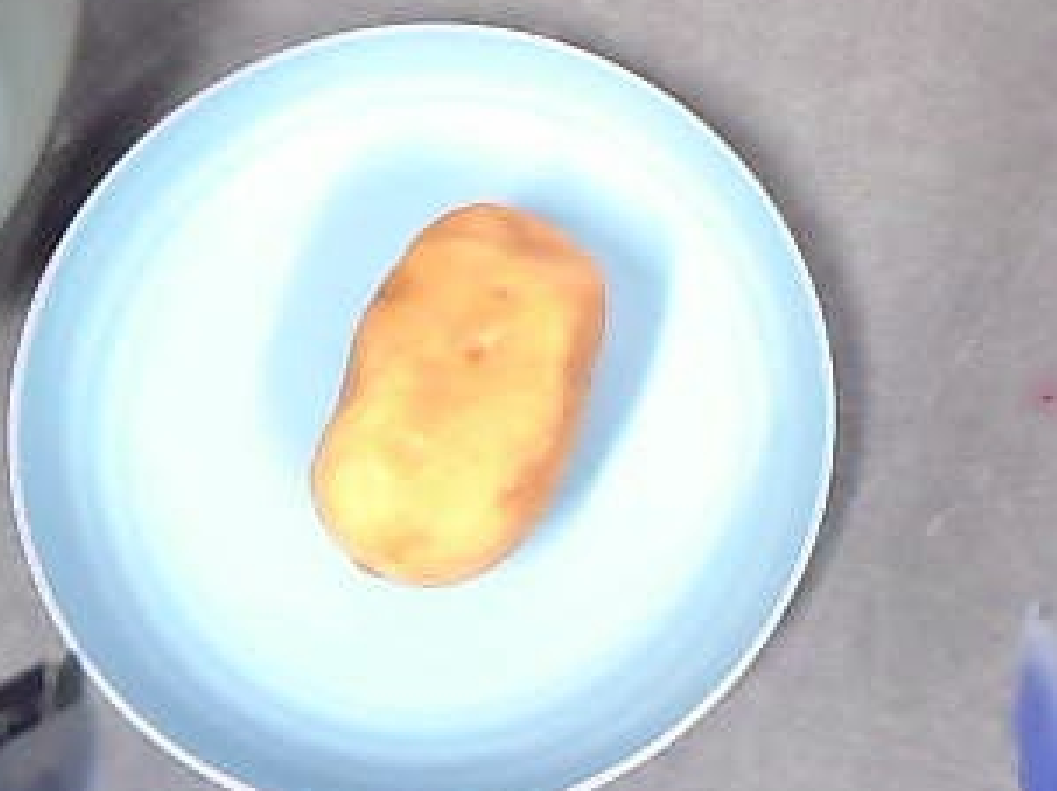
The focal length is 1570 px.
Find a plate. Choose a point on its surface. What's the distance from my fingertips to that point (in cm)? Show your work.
Where the fingertips would meet: pixel (562, 695), depth ≈ 13.4 cm
Plate: pixel (190, 572), depth ≈ 39.3 cm
Forward = object depth - fingertip depth = 39.3 - 13.4 = 25.9 cm
Right of the fingertips ≈ -9.3 cm
Down from the fingertips ≈ 1.9 cm
Distance = √(forward² + right² + down²) = √(25.9² + (-9.3)² + 1.9²) = 27.6 cm
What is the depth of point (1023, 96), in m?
0.421
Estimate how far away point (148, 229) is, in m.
0.404
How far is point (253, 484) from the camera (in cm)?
39.9
